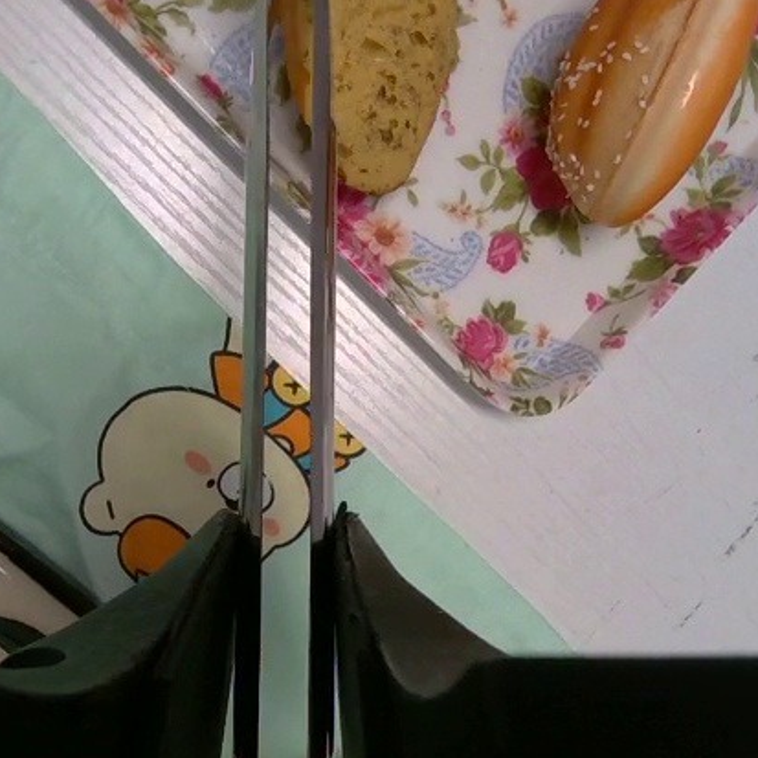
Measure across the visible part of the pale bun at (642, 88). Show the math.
Actual size ≈ 4.6 cm
Edge pixels: (571, 47), (712, 129)
Size in the image = √((712 - 571)² + (129 - 47)²) = 163 px
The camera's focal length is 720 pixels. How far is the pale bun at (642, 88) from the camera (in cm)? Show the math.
Distance from the camera = focal length · actual size / size in the image = 720 · 4.6 / 163 = 20.3 cm
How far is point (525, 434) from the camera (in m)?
0.25
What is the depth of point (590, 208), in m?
0.21
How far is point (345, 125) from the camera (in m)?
0.20
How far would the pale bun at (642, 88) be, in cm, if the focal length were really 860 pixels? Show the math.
Distance from the camera = focal length · actual size / size in the image = 860 · 4.6 / 163 = 24.3 cm
